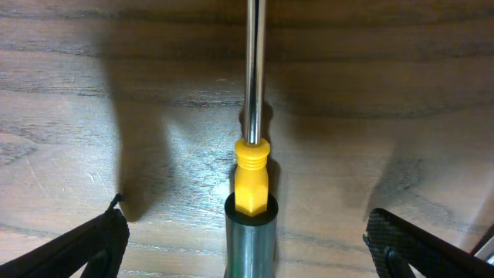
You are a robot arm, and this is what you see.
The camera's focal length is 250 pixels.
Prompt: Can you tell me how I should move the hand, sideways, vertically and forward or back, to get to the screwdriver at (251, 205)?
Response: To get to the screwdriver at (251, 205): 0.002 m right, 0.020 m up and 0.010 m back.

